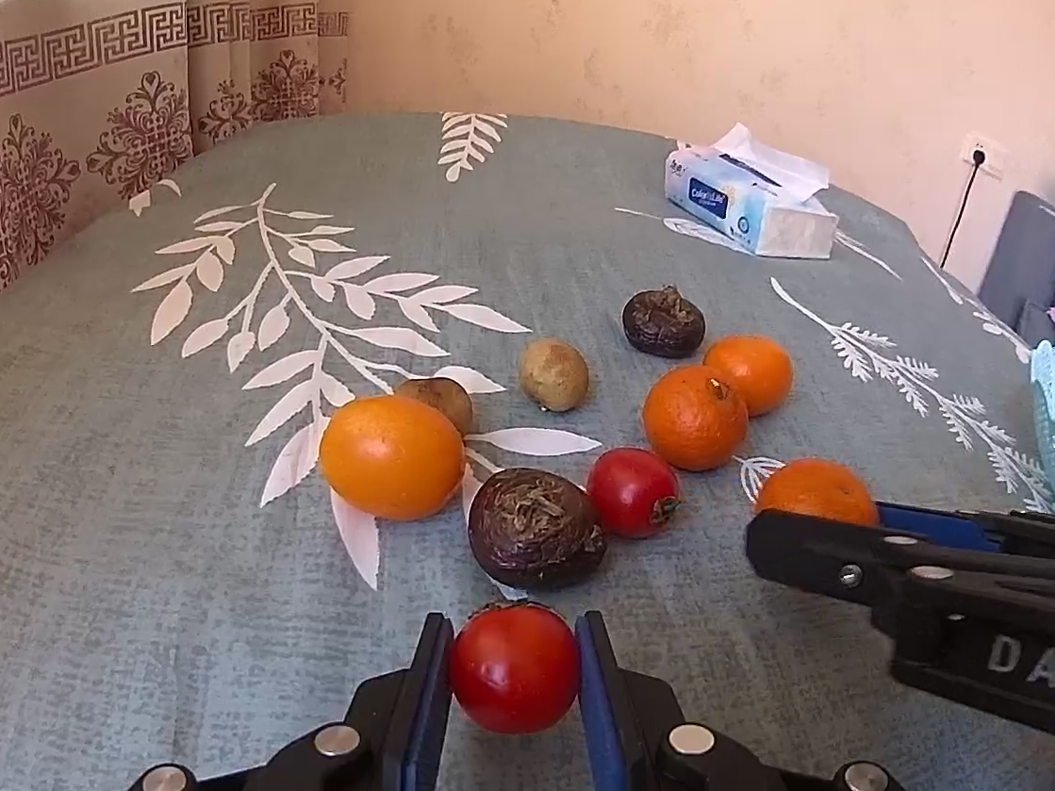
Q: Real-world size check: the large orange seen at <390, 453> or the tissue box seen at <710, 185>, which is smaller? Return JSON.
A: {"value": "large orange"}
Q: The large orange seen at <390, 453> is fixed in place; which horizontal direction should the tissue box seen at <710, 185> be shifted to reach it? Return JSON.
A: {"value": "left"}
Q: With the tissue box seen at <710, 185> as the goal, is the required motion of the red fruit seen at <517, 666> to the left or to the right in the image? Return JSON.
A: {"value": "right"}
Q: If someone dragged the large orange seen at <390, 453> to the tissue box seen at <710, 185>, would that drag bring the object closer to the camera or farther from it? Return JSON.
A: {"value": "farther"}
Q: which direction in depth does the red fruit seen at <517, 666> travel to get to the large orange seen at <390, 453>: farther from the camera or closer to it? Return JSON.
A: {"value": "farther"}
